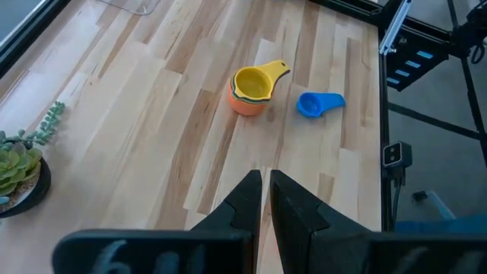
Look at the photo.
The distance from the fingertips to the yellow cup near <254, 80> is 39 centimeters.
